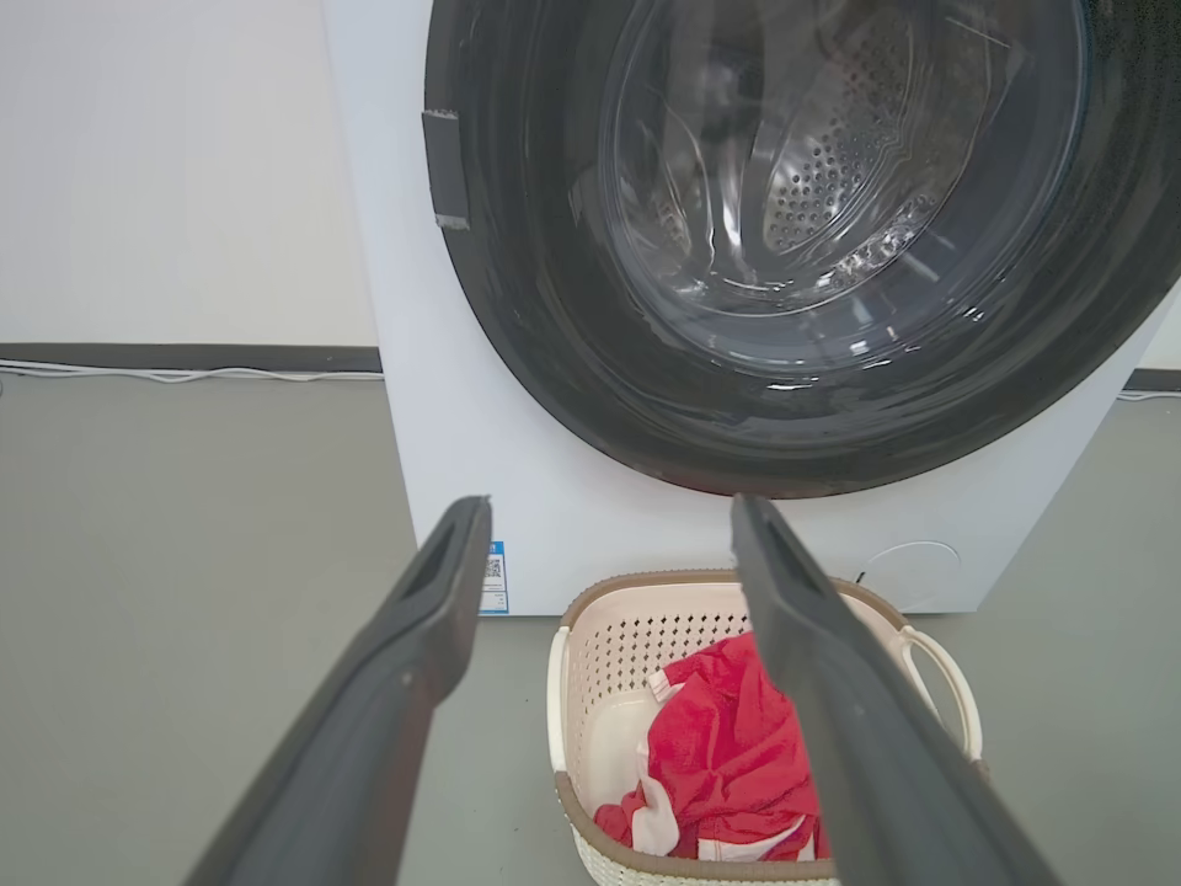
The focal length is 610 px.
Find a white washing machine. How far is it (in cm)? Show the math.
Position in the image: (784, 235)
Edges: (374, 307), (1165, 307)
Size in pixels = 1165 - 374 = 791 px
Actual size ≈ 56.6 cm
Depth = focal length × actual size / size in pixels = 610 × 56.6 / 791 = 43.6 cm
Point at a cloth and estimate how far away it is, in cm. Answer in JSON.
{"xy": [723, 801], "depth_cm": 45.7}
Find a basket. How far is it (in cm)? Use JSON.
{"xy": [647, 617], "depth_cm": 56.2}
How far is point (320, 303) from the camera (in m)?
1.069
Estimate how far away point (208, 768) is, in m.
0.538
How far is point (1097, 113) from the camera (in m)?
0.371
